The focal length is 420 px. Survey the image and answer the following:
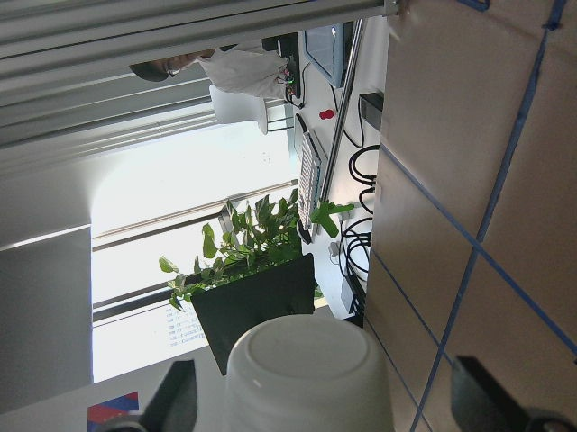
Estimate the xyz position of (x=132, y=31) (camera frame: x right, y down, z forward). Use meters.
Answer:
(-0.158, -0.184, 0.417)

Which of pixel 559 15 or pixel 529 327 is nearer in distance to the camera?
pixel 559 15

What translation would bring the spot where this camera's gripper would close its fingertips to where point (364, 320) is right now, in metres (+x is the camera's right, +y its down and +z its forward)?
(0.165, 0.193, 0.840)

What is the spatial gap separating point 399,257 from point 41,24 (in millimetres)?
586

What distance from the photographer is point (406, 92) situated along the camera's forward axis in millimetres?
549

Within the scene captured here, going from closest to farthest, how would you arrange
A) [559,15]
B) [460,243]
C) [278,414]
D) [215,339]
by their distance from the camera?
[278,414]
[559,15]
[460,243]
[215,339]

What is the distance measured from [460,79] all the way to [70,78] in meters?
0.406

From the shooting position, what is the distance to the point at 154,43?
0.433 m

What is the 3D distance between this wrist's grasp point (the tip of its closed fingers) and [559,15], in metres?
0.329

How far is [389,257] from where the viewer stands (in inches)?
29.75

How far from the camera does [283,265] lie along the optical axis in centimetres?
103.5

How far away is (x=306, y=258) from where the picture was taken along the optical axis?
1050mm

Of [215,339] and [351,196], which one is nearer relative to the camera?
[351,196]

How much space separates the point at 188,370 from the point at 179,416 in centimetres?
1.5

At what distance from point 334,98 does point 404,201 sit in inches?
17.13

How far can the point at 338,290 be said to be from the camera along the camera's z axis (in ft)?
4.659

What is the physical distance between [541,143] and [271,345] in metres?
0.335

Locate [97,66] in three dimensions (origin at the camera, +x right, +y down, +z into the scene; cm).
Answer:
(-19.7, -15.3, 42.8)

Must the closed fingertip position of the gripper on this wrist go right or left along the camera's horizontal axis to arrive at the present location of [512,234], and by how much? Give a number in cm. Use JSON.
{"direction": "right", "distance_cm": 22.0}

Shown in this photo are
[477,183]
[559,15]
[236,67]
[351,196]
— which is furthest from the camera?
[236,67]

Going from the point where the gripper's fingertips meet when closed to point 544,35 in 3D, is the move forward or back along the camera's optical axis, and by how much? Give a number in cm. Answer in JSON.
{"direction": "forward", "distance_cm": 17.6}

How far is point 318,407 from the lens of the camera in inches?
5.14

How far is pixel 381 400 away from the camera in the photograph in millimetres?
141

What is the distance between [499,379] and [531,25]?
0.420 metres

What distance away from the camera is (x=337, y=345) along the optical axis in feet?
0.487

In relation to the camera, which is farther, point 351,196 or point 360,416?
point 351,196

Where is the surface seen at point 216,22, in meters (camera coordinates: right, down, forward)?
(-0.077, -0.203, 0.439)
